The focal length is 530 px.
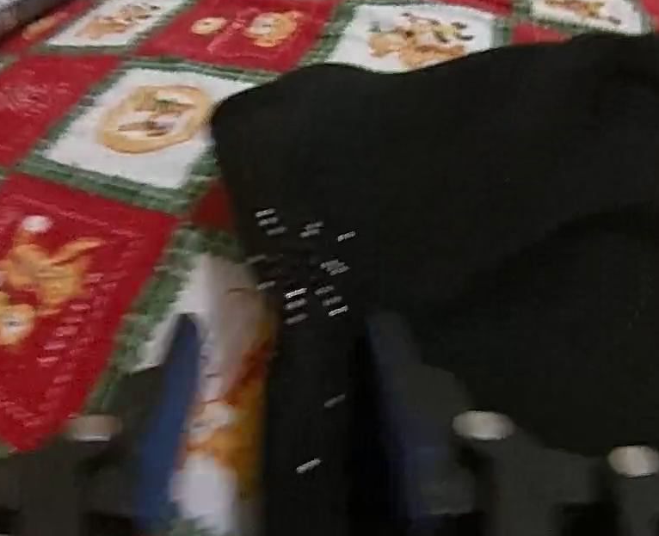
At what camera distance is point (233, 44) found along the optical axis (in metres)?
0.25

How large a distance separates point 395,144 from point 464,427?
0.09 metres

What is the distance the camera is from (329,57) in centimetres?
23.5

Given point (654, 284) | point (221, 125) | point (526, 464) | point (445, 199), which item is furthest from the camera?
point (221, 125)

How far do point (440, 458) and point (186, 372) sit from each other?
5.5 centimetres

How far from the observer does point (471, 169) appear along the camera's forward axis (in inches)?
5.35

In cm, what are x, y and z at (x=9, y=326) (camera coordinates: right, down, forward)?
(-10.6, 2.3, 15.4)

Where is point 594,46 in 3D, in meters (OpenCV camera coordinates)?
(0.091, -0.070, 0.149)

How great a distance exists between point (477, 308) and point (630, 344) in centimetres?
3.8

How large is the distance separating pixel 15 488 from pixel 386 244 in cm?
9.8

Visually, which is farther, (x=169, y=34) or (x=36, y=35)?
(x=36, y=35)

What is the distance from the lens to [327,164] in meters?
0.14

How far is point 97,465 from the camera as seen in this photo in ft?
0.24

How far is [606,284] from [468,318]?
3.5 centimetres

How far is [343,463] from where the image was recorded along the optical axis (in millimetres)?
104

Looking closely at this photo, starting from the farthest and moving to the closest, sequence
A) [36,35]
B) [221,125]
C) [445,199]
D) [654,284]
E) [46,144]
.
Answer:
[36,35] > [46,144] > [221,125] > [445,199] > [654,284]

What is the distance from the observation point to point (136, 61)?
25.0cm

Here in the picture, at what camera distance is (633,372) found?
0.10m

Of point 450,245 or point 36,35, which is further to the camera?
point 36,35

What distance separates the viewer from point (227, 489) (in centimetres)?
12.1

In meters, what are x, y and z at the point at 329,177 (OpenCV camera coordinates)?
(0.000, -0.024, 0.142)

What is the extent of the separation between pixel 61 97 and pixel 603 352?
260 millimetres

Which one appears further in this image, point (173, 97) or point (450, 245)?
point (173, 97)
